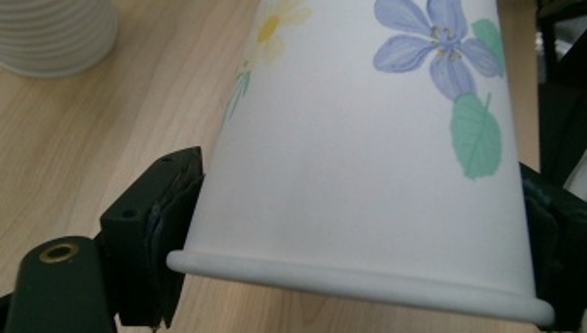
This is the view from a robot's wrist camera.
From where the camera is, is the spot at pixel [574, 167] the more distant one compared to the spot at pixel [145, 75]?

yes

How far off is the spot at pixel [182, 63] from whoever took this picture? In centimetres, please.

22.6 cm

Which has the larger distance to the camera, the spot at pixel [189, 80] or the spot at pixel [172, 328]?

the spot at pixel [189, 80]

